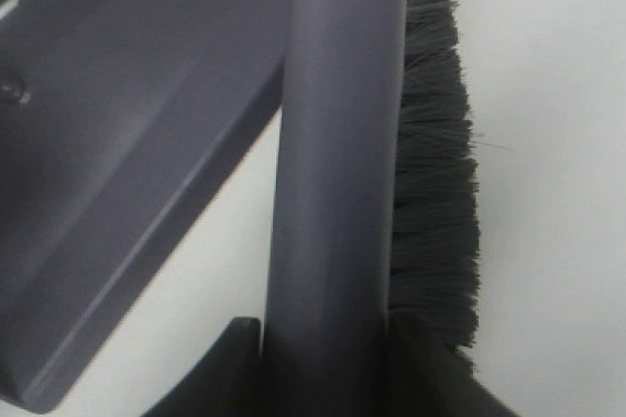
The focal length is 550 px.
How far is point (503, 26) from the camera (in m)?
0.20
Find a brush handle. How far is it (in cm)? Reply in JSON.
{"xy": [328, 244], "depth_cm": 10.5}
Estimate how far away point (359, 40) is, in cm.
10.9
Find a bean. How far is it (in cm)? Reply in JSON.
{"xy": [12, 89], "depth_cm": 17.7}
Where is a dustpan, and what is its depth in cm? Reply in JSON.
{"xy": [90, 154], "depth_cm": 18.0}
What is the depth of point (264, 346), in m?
0.11
